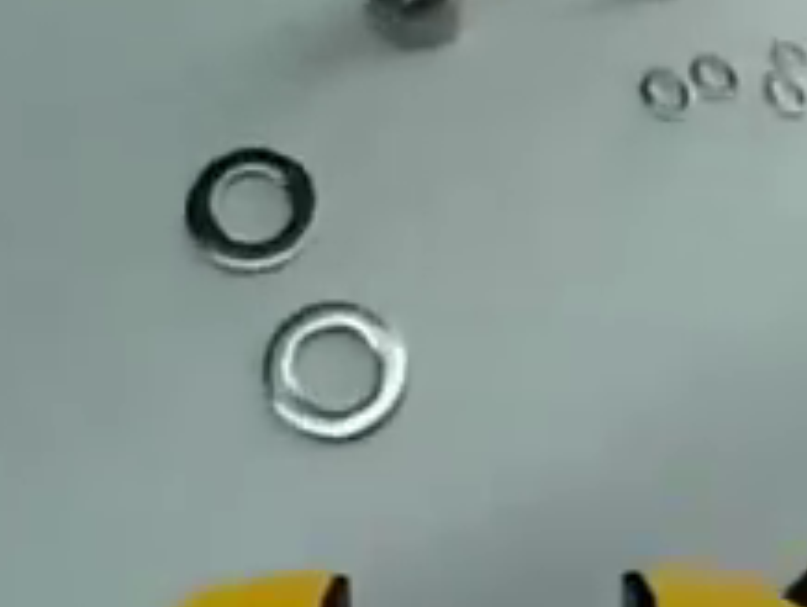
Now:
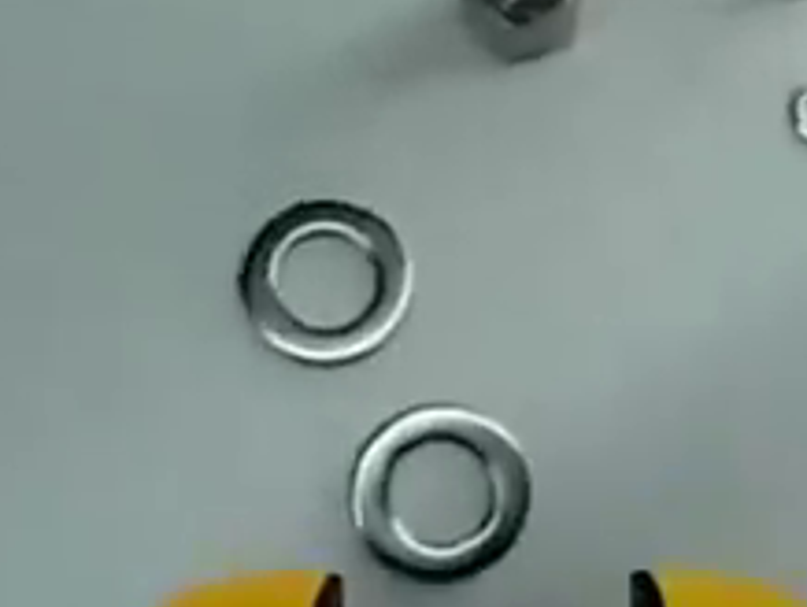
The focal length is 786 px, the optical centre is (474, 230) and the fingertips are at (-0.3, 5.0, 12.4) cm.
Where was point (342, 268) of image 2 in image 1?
[267, 198]
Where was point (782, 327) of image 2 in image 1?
[628, 261]
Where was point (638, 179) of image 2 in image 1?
[507, 140]
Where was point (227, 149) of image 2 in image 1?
[177, 110]
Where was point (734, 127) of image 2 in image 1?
[593, 104]
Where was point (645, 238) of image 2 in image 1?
[511, 186]
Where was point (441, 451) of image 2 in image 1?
[338, 337]
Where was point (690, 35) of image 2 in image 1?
[559, 28]
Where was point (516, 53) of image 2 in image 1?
[410, 42]
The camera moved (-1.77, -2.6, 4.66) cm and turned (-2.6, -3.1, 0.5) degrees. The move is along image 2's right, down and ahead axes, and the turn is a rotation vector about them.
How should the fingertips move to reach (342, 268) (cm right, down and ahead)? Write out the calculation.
In image 1: (267, 198)
Lens distortion: small
Corrected for the turn = (267, 198) rotated by (2.6, 3.1, -0.5) degrees = (311, 164)
Shift in y = 164 - 268 = -104 px
Pixels from centre = 164 - 230 = -66 px
Depth = (focal length × move down - pixels from centre × move ahead) / shift = (786 × (-2.6) - (-66) × 4.66) / (-104) = (-2043.6 - (-307.56)) / (-104) = -1736.04 / (-104) = 16.7 cm
Right of the camera = (x - centre x) × depth / focal length = (342 - 474) × 16.7 / 786 = -2.8 cm
Down from the camera = (y - centre y) × depth / focal length = (268 - 230) × 16.7 / 786 = 0.8 cm
Offset = (right, down, depth) - fingertips = (-2.8, 0.8, 16.7) - (-0.3, 5.0, 12.4) = (-2.5, -4.2, 4.3) cm
Would closing now pinch that exact spot? no
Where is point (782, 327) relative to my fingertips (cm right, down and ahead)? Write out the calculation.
In image 1: (628, 261)
Lens distortion: too large to triangulate
Depth ≈ 18.0 cm
Right of the camera ≈ 7.5 cm
Down from the camera ≈ 2.4 cm
Offset = (right, down, depth) - fingertips = (7.5, 2.4, 18.0) - (-0.3, 5.0, 12.4) = (7.8, -2.6, 5.6) cm
Would closing now pinch that exact spot? no
